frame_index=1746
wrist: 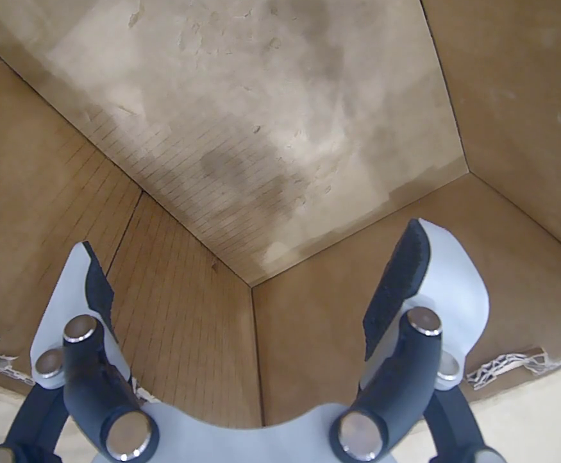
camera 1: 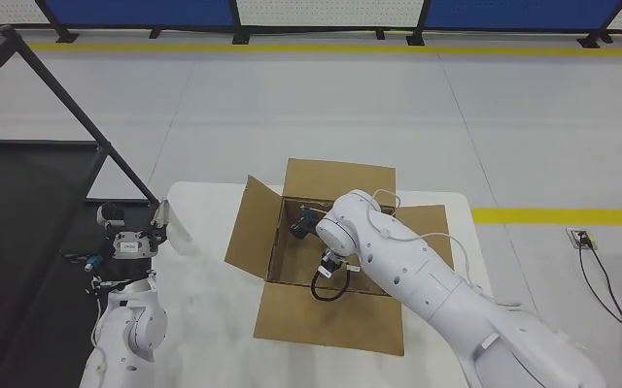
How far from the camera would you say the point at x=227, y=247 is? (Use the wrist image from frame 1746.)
27.8 cm.
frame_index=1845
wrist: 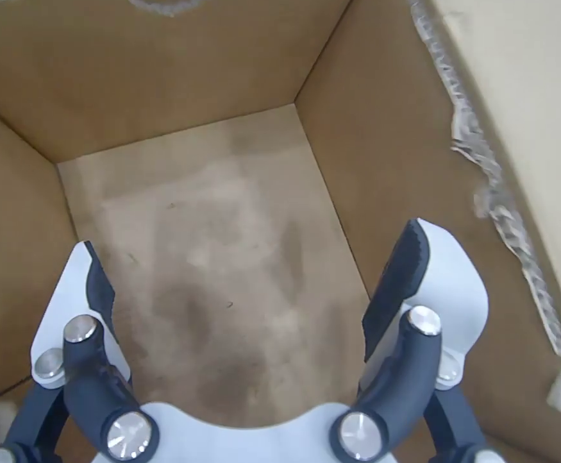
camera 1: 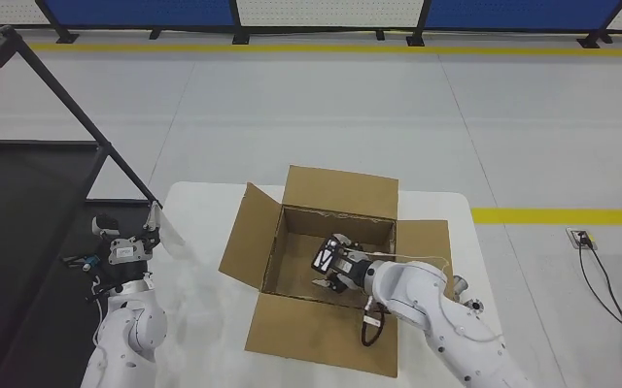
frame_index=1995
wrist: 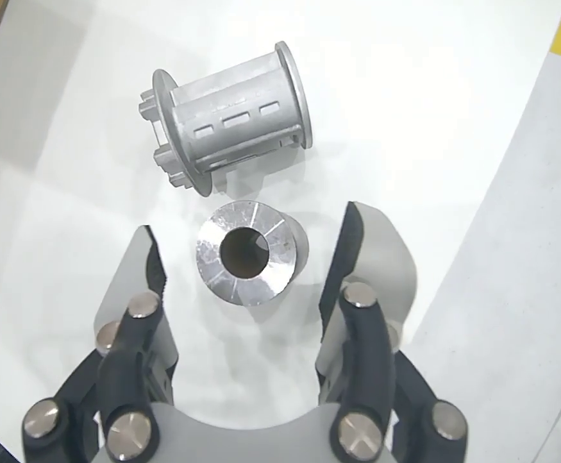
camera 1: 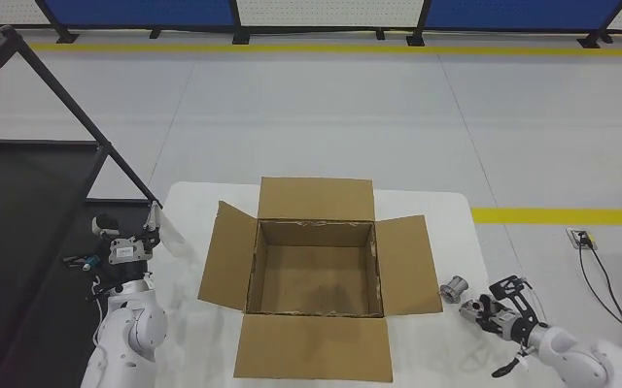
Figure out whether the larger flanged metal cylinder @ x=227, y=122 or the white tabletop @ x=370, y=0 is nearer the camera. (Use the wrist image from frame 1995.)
The larger flanged metal cylinder.
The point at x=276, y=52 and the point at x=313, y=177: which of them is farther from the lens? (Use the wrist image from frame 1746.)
The point at x=313, y=177.
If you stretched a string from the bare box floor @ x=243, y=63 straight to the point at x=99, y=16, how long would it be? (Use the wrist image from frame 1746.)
8.6 cm.
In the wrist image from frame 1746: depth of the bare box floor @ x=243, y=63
19.0 cm.
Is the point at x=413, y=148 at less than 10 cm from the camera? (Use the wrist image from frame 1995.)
No.
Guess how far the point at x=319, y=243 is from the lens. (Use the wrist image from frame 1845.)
29.6 cm.
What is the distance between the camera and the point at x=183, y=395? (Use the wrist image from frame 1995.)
18.3 cm.
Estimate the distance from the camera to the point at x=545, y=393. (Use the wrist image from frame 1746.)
17.0 cm.
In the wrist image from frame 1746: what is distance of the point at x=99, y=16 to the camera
16.1 cm.
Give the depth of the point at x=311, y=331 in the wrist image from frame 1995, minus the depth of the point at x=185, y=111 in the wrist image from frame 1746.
-3.2 cm.
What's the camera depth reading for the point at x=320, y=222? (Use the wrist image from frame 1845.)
30.0 cm.
